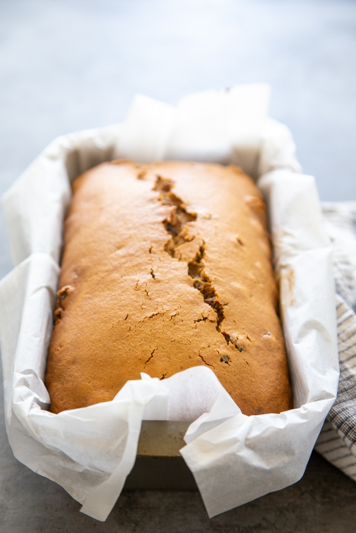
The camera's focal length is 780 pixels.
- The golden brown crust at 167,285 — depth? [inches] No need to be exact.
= 15
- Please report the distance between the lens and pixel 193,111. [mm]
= 490
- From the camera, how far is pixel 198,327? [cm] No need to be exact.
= 37
